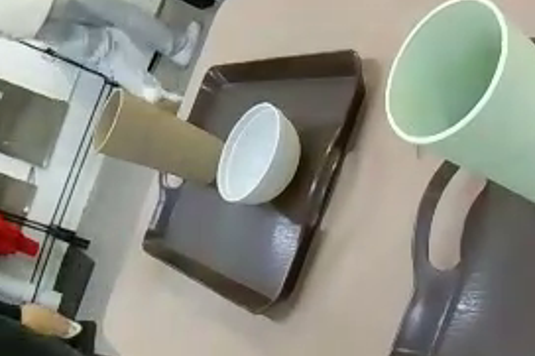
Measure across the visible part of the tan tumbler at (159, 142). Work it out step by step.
Physical size ≈ 7.1 cm
Edge pixels: (149, 166), (172, 114)
Size in the image = √((172 - 149)² + (166 - 114)²) = 57 px
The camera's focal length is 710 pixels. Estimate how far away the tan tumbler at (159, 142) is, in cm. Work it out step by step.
Depth = focal length · physical size / size in the image = 710 · 7.1 / 57 = 88.4 cm
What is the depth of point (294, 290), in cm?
70.2
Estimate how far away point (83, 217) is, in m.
5.114
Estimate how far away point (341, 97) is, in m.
0.719
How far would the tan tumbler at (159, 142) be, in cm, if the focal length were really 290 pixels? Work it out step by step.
Depth = focal length · physical size / size in the image = 290 · 7.1 / 57 = 36.1 cm
